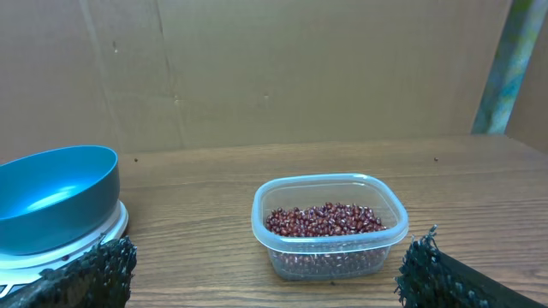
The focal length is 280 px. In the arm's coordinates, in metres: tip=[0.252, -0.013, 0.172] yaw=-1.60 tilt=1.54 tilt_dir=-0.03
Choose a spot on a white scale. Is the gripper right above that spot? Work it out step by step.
White scale: at (21, 268)
Spot straight below the gripper: below the image
Offset right in the image ≈ -0.278 m
Offset up in the image ≈ 0.143 m
Image right, in the arm's axes = (cos(yaw), sin(yaw)) = (cos(-1.60), sin(-1.60)) = (-0.029, -1.000)
Image up, in the arm's axes = (-sin(yaw), cos(yaw)) = (1.000, -0.029)
Move = offset right * image right + offset up * image up = -0.278 * (-0.029, -1.000) + 0.143 * (1.000, -0.029) = (0.151, 0.274) m
Target = tip + move = (0.252, -0.013) + (0.151, 0.274) = (0.403, 0.261) m
Length of the move = sqrt(0.151^2 + 0.274^2) = 0.313 m
Lined up (within 0.02 m)? 0.313 >= 0.02, so no
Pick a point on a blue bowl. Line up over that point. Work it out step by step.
Blue bowl: at (60, 183)
Spot straight below the gripper: below the image
Offset right in the image ≈ -0.314 m
Offset up in the image ≈ 0.269 m
Image right, in the arm's axes = (cos(yaw), sin(yaw)) = (cos(-1.60), sin(-1.60)) = (-0.029, -1.000)
Image up, in the arm's axes = (-sin(yaw), cos(yaw)) = (1.000, -0.029)
Move = offset right * image right + offset up * image up = -0.314 * (-0.029, -1.000) + 0.269 * (1.000, -0.029) = (0.278, 0.306) m
Target = tip + move = (0.252, -0.013) + (0.278, 0.306) = (0.530, 0.293) m
Length of the move = sqrt(0.278^2 + 0.306^2) = 0.413 m
Lined up to begin with (within 0.02 m)? 0.413 >= 0.02, so no
